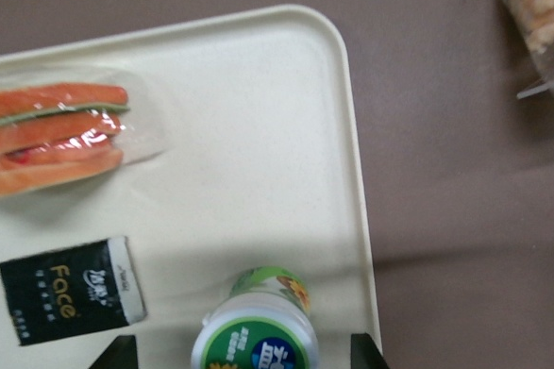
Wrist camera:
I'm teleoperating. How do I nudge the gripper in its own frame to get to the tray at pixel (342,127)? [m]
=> 0.053 m right, 0.096 m up, 0.078 m forward
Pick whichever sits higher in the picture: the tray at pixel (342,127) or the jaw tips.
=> The tray at pixel (342,127)
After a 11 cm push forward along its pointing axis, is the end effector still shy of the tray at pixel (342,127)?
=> No
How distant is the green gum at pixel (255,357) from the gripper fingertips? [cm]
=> 1.0 cm
